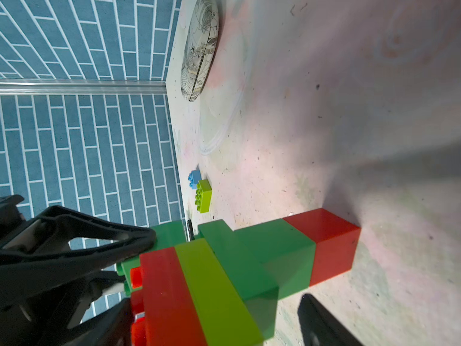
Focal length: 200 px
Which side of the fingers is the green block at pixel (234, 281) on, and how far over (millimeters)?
Right by 9 mm
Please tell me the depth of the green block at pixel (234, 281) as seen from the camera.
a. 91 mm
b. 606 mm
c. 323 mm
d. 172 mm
a
